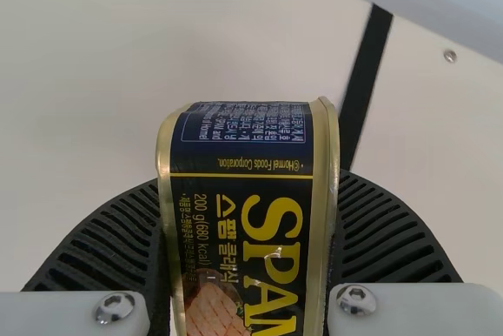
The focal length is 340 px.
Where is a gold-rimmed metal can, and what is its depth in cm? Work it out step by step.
Pixel: (242, 255)
Endpoints: (166, 237), (330, 237)
Span in pixels = 330 - 166 = 164 px
Physical span ~ 4.4 cm
Distance = focal length * physical span / span in pixels = 340 * 4.4 / 164 = 9.1 cm
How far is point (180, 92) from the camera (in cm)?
26.8
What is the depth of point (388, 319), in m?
0.06
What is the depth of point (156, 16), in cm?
28.2
